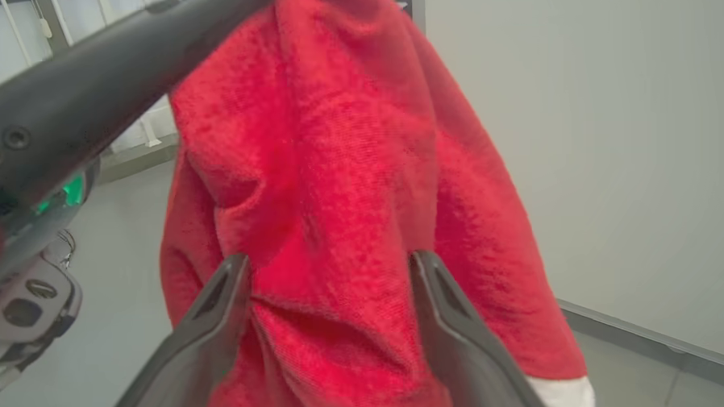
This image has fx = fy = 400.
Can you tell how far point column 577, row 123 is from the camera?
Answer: I'd estimate 61.4cm.
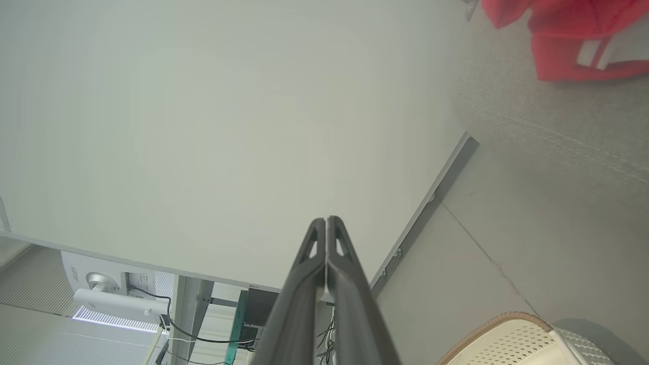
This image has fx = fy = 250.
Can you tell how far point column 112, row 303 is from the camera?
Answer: I'd estimate 96.0cm.
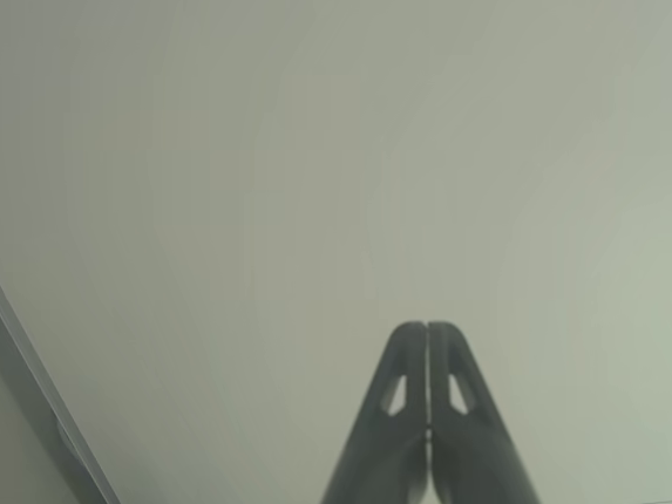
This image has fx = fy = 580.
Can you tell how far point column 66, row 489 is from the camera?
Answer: I'd estimate 89.2cm.
